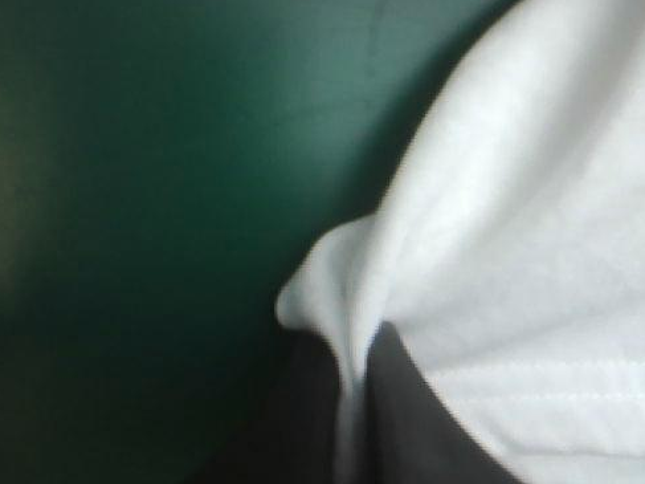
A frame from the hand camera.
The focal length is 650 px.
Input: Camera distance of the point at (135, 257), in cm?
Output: 11.8
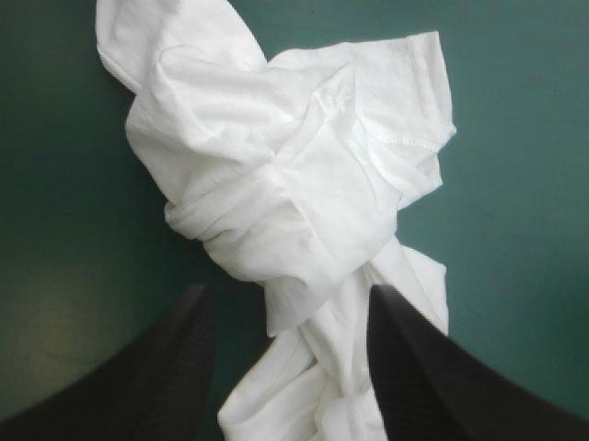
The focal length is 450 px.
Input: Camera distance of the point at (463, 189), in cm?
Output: 25.9
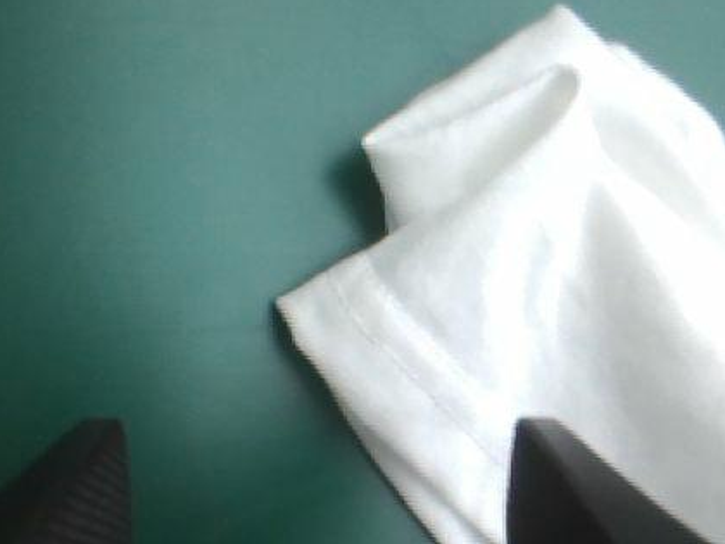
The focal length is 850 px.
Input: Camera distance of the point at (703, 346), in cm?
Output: 18.9
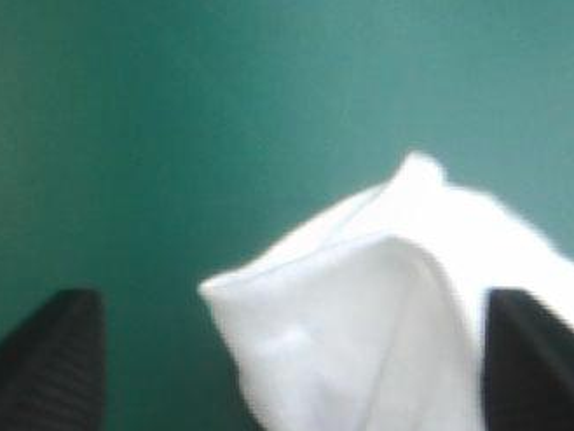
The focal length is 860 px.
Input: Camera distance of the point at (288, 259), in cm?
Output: 20.2
